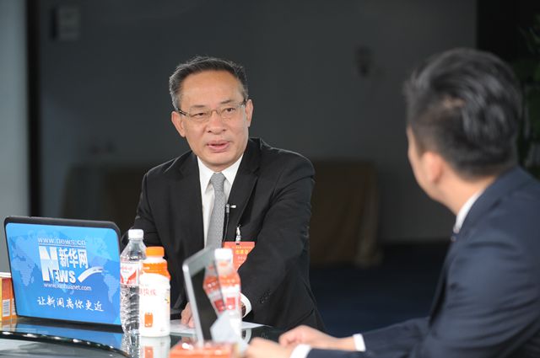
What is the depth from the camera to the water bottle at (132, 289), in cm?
359.0
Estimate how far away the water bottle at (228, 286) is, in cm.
328.0
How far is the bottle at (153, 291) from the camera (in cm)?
355.0
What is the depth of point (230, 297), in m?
3.25
